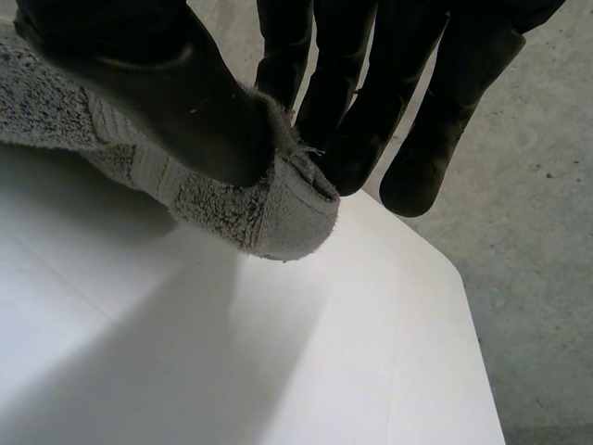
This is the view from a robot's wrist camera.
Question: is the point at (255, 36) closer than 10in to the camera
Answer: Nope.

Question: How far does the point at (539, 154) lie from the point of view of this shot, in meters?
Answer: 0.583m.

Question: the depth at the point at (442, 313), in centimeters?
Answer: 46.5cm.

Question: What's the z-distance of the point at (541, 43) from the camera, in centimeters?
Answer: 53.6cm.

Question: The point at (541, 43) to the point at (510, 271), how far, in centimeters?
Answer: 37.4cm.

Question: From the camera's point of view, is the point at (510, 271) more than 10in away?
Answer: Yep.

